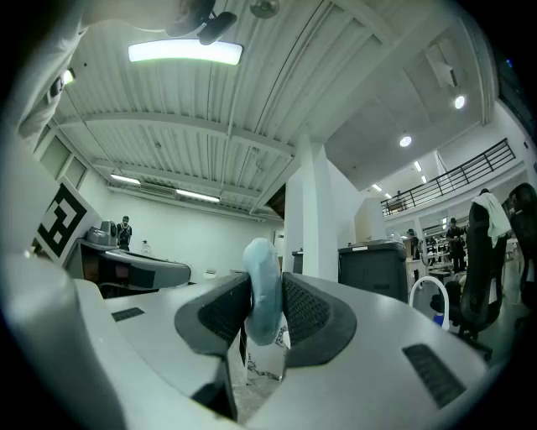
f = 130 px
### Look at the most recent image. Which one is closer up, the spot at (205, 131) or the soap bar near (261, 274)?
The soap bar near (261, 274).

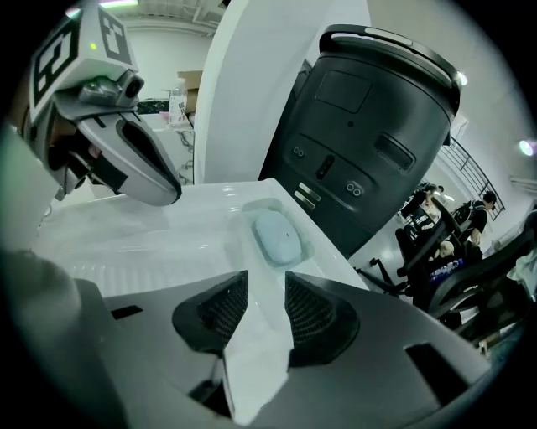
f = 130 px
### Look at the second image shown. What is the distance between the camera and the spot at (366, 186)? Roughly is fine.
1ft.

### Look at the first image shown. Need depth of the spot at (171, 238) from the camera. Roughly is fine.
12ft.

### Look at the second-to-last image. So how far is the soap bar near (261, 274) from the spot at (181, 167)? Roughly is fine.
11ft.

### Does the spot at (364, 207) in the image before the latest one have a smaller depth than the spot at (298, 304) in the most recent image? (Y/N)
N.

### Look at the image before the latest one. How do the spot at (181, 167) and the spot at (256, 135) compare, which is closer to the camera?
The spot at (256, 135).

